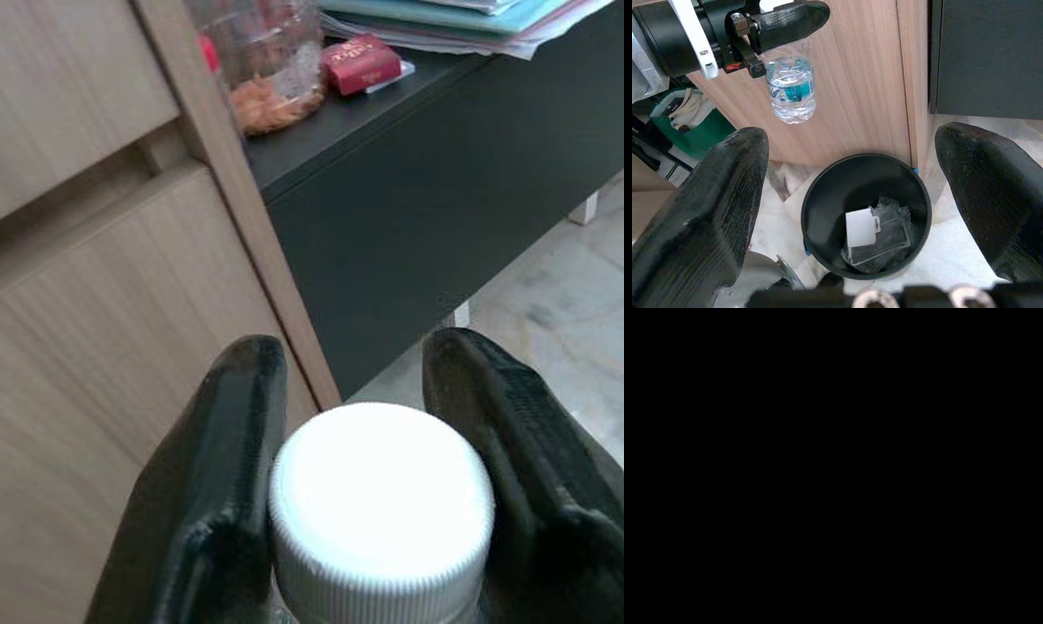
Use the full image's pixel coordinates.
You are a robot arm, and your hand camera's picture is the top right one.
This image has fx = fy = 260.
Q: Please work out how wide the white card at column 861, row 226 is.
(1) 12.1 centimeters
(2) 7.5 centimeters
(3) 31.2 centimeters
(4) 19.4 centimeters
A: (2)
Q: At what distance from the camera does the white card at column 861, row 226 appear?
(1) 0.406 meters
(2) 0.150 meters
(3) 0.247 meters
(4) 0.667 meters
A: (4)
